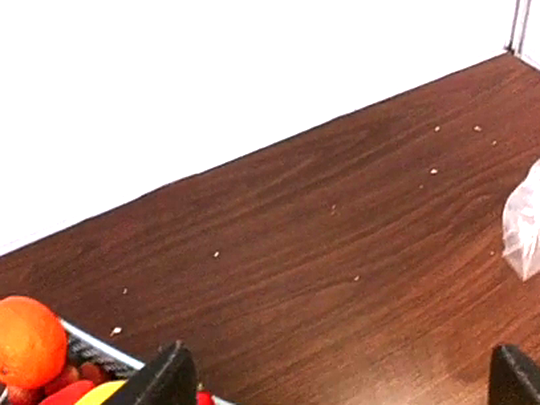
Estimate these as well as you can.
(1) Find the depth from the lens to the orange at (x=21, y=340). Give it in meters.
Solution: 0.247m
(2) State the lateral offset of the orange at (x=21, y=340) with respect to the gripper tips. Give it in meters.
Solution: left 0.233m
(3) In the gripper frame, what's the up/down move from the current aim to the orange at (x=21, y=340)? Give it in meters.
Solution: down 0.149m
